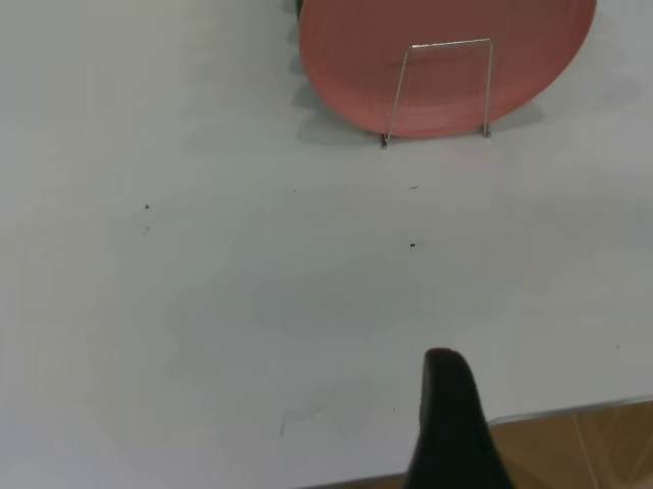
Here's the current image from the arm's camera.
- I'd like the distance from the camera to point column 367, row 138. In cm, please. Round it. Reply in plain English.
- Around 52 centimeters.
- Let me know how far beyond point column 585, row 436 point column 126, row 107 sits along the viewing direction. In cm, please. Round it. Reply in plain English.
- by 14 centimeters
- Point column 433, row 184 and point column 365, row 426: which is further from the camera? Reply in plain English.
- That would be point column 433, row 184.
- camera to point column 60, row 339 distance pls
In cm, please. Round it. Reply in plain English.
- Looks like 46 centimeters.
